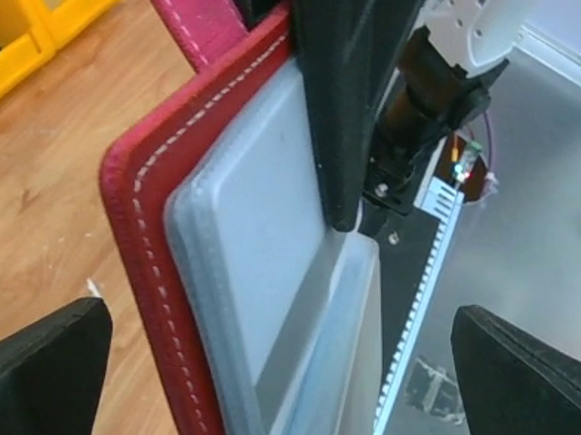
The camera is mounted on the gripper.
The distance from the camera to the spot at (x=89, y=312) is 13.5 centimetres.
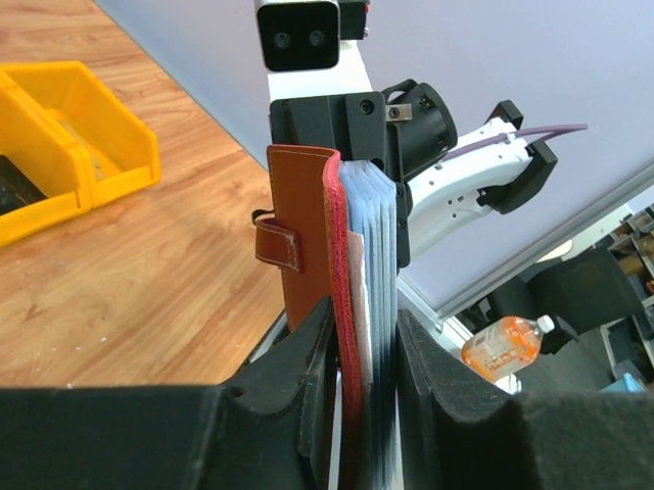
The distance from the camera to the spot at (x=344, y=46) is 24.8 centimetres.
